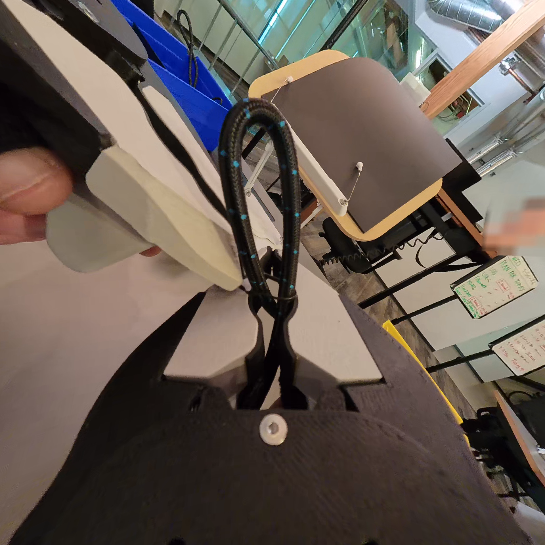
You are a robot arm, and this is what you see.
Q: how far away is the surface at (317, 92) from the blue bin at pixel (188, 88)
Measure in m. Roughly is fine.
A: approximately 0.22 m
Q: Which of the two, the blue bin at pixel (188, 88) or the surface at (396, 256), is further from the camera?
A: the surface at (396, 256)
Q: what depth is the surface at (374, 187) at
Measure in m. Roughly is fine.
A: approximately 0.39 m
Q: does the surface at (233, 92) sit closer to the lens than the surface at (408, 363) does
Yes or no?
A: no
